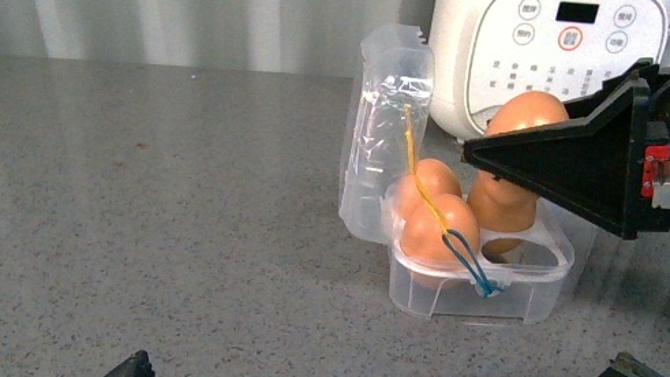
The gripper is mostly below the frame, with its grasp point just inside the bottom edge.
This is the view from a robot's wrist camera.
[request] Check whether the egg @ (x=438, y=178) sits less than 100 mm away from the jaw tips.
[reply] no
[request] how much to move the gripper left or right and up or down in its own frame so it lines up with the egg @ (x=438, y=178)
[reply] right 56 mm and down 47 mm
